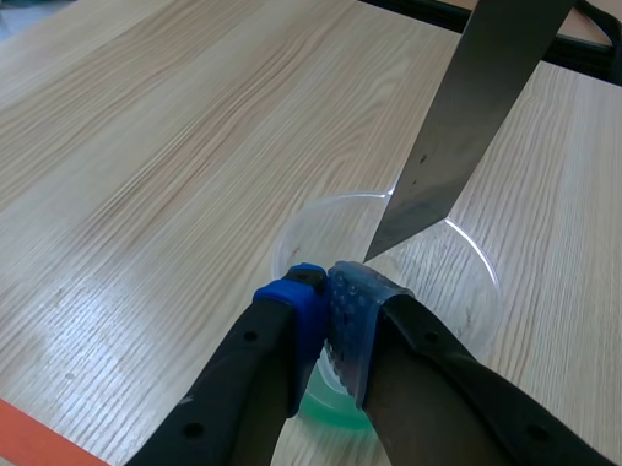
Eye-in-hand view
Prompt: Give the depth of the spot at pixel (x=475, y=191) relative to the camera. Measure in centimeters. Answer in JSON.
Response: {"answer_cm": 37.2}

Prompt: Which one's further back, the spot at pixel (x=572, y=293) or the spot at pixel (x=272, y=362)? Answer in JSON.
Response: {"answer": "spot at pixel (x=572, y=293)"}

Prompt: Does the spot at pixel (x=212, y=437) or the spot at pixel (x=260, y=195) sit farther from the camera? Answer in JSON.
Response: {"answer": "spot at pixel (x=260, y=195)"}

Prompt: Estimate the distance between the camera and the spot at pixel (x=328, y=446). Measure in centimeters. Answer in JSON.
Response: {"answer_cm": 22.9}

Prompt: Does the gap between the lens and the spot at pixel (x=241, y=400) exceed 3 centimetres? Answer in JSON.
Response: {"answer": true}

